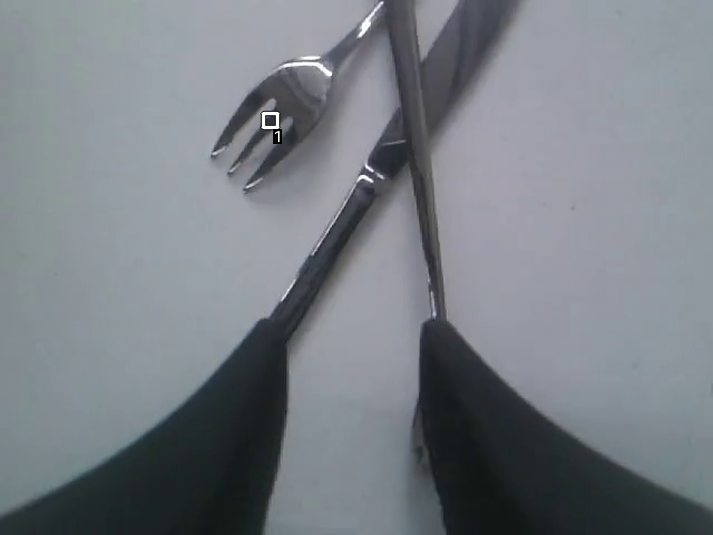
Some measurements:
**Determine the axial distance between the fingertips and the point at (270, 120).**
9.8 centimetres

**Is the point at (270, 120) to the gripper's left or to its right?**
left

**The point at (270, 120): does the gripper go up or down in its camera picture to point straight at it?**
up

